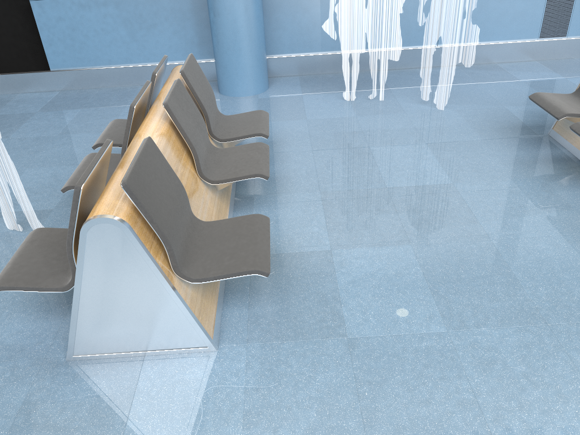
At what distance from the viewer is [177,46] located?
19.8 feet

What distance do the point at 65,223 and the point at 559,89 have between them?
4.98 meters

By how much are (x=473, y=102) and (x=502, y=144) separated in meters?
1.03

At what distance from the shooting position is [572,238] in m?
3.06

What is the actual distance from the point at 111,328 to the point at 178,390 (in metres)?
0.43

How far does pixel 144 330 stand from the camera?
234cm

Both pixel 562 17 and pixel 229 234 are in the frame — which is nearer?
pixel 229 234

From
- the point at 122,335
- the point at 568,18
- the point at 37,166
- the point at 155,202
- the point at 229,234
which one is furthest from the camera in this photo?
the point at 568,18

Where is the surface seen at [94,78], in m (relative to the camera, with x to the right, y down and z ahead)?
(-2.39, -1.71, 6.16)

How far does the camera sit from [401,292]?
2718mm

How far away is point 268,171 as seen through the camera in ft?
10.4

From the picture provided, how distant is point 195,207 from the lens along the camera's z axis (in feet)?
9.35

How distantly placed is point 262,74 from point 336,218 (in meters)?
2.86

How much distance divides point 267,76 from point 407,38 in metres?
1.79

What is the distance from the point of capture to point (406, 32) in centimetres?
605

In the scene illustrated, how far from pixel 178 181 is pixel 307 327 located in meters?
0.99

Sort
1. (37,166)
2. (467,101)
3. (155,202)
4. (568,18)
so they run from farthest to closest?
(568,18) → (467,101) → (37,166) → (155,202)

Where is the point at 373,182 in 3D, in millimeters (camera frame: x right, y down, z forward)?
(630, -263, 3787)

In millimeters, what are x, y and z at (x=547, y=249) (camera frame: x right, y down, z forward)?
(1528, 190, 2975)

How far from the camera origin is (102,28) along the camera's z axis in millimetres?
5889

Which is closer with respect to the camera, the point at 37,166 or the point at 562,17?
the point at 37,166

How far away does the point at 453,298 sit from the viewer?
265 cm

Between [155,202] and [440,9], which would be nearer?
[155,202]
